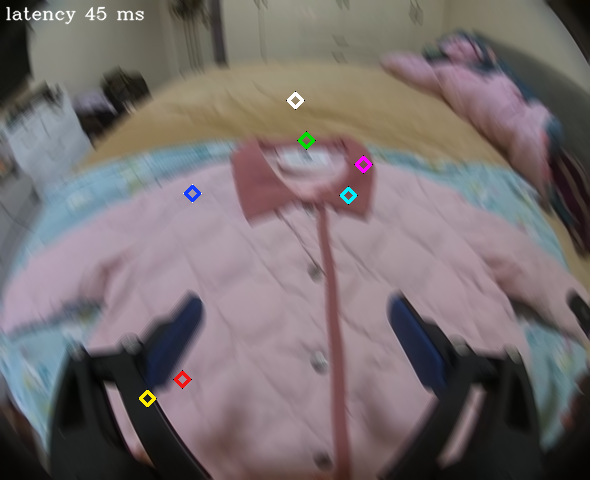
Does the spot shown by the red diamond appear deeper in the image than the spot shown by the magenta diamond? no
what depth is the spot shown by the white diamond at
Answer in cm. 62.6 cm
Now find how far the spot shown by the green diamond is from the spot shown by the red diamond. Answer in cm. 41.6 cm
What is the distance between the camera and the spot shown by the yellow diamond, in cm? 4.1 cm
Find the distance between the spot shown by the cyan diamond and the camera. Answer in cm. 31.3 cm
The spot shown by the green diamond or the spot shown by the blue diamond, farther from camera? the spot shown by the green diamond
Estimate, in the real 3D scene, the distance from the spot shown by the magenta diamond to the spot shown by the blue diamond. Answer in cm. 27.3 cm
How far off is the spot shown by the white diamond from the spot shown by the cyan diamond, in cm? 48.9 cm
